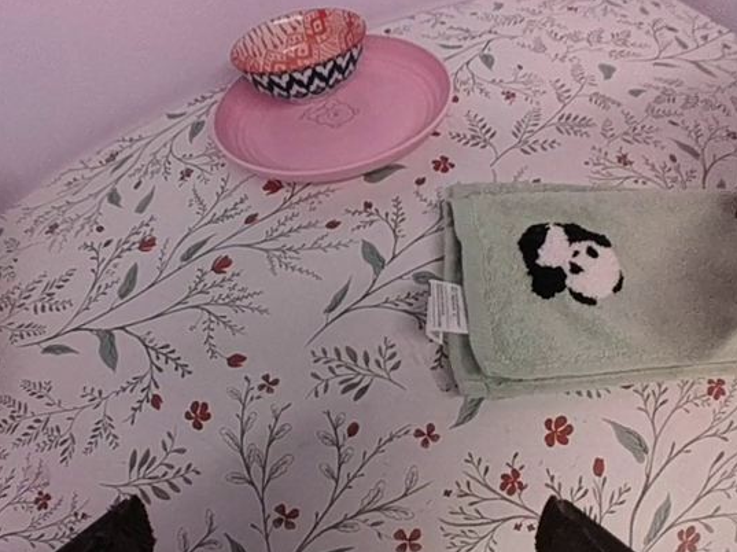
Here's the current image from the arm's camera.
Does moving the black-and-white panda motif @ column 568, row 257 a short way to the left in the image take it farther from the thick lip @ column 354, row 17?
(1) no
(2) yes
1

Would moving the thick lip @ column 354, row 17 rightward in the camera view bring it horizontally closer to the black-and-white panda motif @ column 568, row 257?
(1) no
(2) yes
2

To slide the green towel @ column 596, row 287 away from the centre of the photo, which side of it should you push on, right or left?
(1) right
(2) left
2

